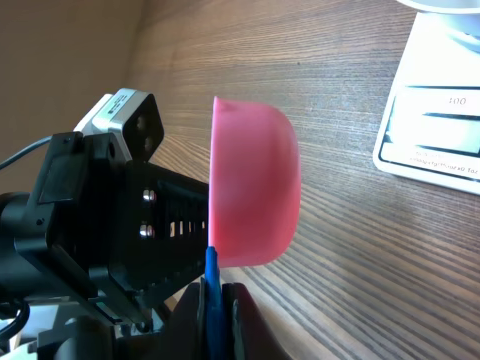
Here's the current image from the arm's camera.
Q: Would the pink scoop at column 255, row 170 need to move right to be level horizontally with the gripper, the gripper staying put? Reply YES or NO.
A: NO
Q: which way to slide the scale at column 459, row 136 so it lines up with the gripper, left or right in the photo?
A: Left
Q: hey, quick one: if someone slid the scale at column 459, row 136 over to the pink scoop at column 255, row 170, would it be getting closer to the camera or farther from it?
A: Closer
